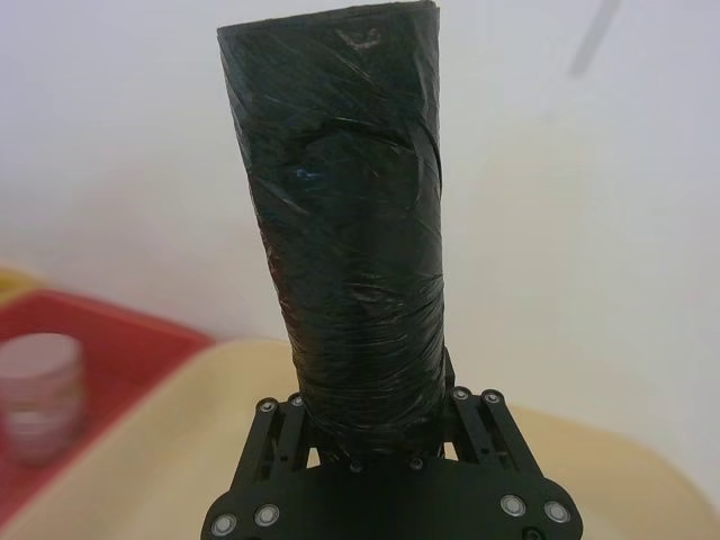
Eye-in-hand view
At what distance from the camera does the pinkish jar at (39, 394) appear? Give it in cm. Number only. -> 28.2
What's the distance from my viewpoint to the garbage bag at (349, 248)? Give it in cm. Number only. -> 9.7
what depth is the red bin at (114, 336) at
Give it in cm. Number only. -> 37.3
Need the farther of the spot at pixel (307, 232) and the cream tray at (169, 449) from the camera. -> cream tray at (169, 449)
Which one is closer to the lens, the spot at pixel (62, 296) or the spot at pixel (195, 509), in this image? -> spot at pixel (195, 509)
What's the camera depth reading for the spot at pixel (65, 116)? Give it in cm. Number only. -> 33.9
From the garbage bag at (349, 248), how far is the red bin at (114, 336)? Give it in cm. Number only. -> 34.8
